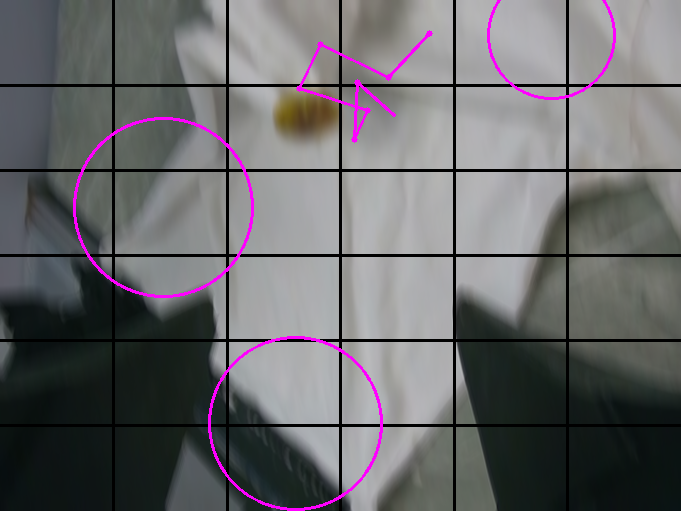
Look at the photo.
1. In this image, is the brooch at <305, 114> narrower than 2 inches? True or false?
true
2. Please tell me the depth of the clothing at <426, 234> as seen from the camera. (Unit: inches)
12.3 inches
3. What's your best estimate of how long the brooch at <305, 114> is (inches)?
1.8 inches
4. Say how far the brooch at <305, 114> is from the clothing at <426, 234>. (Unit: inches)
4.8 inches
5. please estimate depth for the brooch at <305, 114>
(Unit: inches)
10.9 inches
